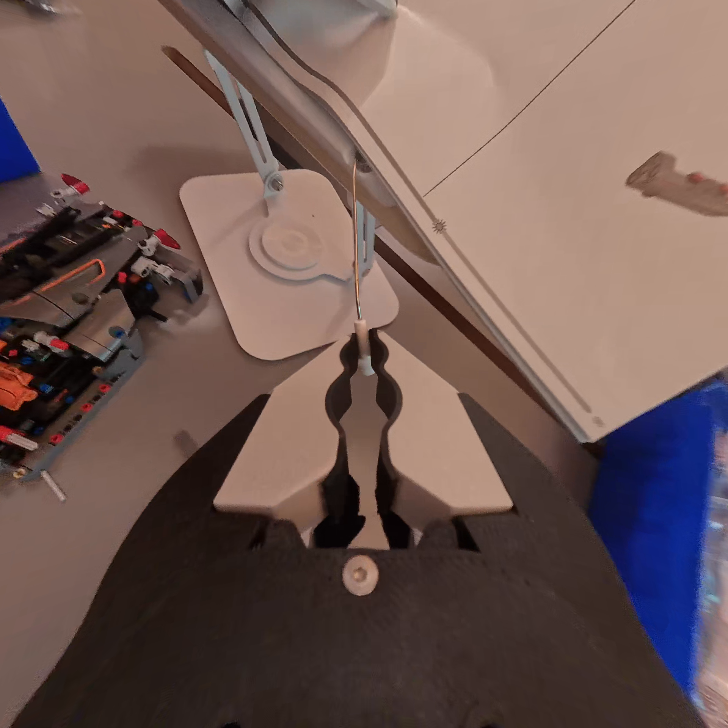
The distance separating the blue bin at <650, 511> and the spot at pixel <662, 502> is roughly 1 cm.
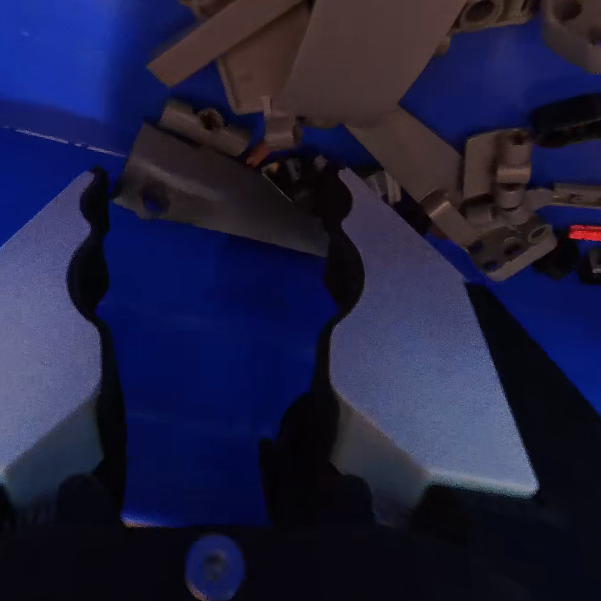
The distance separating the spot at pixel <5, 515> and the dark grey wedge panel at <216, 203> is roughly 10 cm.
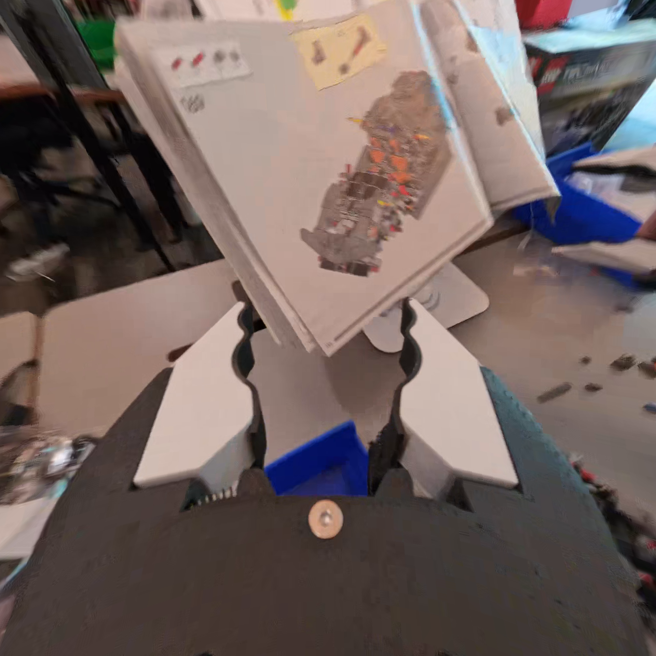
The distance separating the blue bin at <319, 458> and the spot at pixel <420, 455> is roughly 22 cm.
